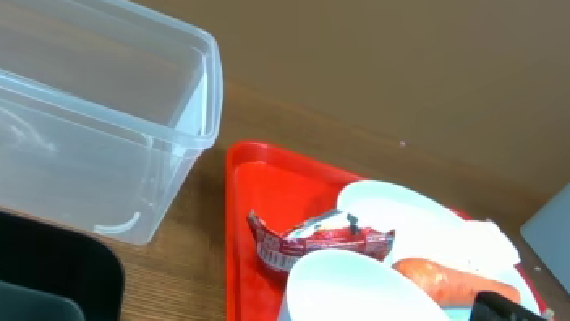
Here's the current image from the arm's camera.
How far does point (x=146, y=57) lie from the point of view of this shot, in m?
0.43 m.

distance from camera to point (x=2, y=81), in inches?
10 in.

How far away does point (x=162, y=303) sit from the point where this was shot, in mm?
312 mm.

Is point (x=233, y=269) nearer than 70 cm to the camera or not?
Yes.

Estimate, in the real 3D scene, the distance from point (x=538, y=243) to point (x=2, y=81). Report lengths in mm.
577 mm.

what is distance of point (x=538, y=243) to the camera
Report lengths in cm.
62 cm.

